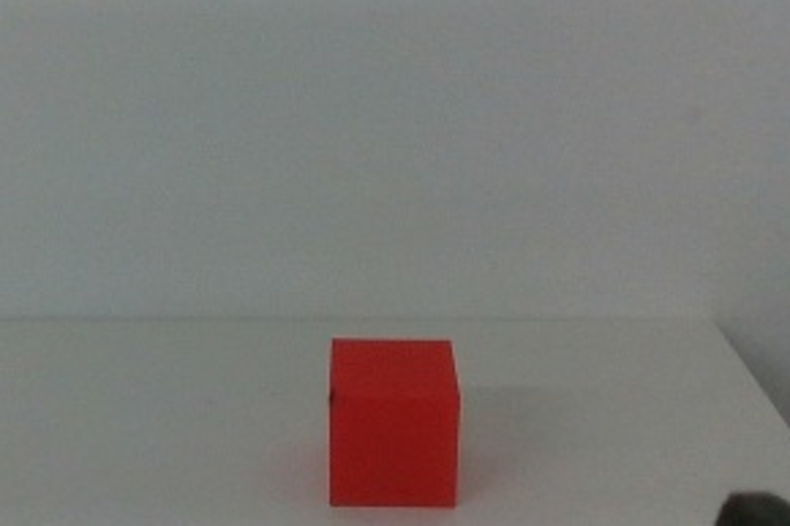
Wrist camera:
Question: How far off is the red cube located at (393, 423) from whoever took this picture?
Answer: 467mm

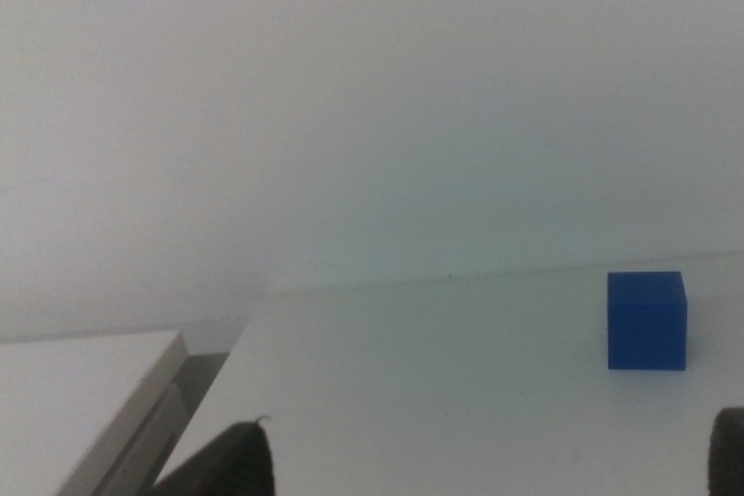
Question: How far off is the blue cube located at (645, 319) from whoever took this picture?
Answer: 470mm

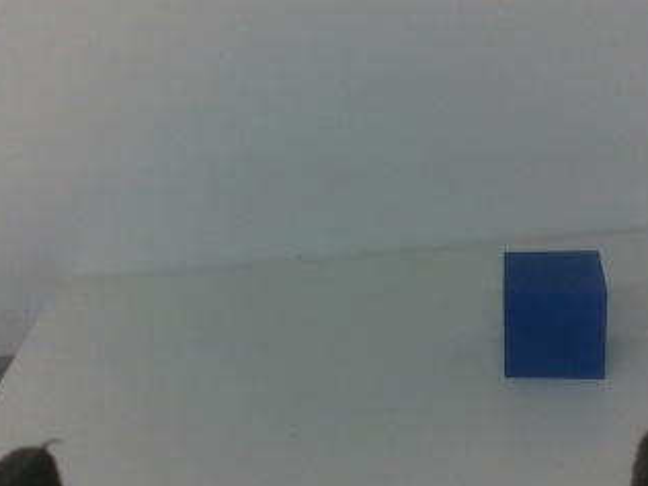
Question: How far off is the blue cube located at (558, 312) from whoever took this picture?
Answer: 469mm

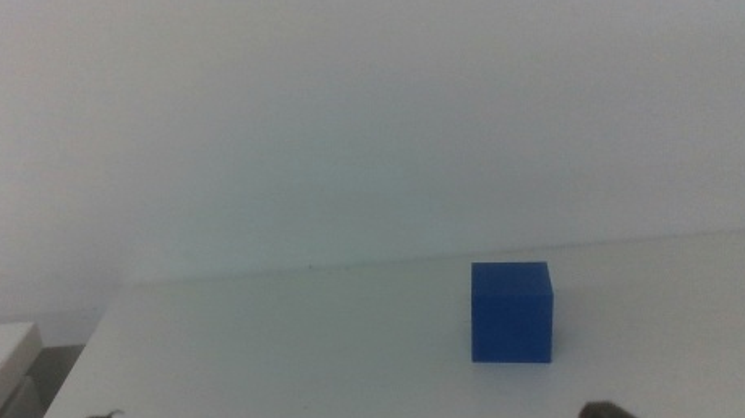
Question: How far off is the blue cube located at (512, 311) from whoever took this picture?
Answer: 471mm

